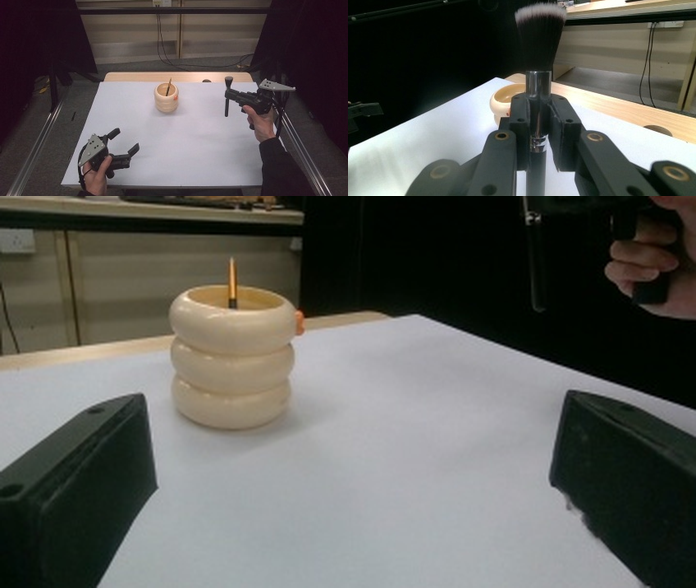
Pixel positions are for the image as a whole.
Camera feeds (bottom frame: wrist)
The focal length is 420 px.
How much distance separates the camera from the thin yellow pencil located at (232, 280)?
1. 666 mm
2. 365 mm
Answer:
2
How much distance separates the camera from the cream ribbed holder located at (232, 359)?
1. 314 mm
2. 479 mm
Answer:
1
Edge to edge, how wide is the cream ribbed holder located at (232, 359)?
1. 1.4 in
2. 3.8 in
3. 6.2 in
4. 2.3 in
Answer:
2
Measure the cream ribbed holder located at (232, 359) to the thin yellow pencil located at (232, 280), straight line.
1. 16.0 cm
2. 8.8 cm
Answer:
2
